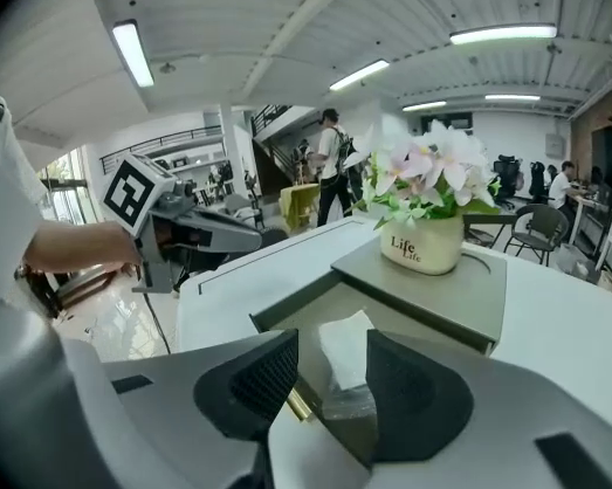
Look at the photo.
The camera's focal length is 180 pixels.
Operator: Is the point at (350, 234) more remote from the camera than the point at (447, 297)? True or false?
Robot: True.
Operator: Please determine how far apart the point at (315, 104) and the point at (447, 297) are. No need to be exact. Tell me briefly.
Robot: Just about 5191 mm.
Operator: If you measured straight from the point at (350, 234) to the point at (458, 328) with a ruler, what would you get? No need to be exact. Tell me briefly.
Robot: They're about 390 mm apart.
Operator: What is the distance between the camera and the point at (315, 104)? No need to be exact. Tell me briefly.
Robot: Its depth is about 3860 mm.
